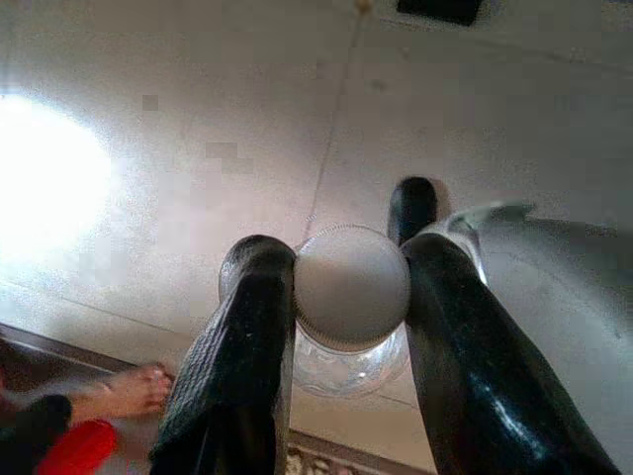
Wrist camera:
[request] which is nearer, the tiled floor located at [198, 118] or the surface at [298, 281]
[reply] The surface at [298, 281], I think.
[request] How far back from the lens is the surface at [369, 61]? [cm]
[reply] Somewhere near 62 cm.
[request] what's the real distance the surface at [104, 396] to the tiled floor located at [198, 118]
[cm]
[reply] I'd say 48 cm.
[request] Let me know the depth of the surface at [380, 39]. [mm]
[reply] 612 mm.
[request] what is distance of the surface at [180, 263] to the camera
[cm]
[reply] It's roughly 70 cm from the lens.
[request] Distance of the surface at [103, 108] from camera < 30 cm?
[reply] Nope.
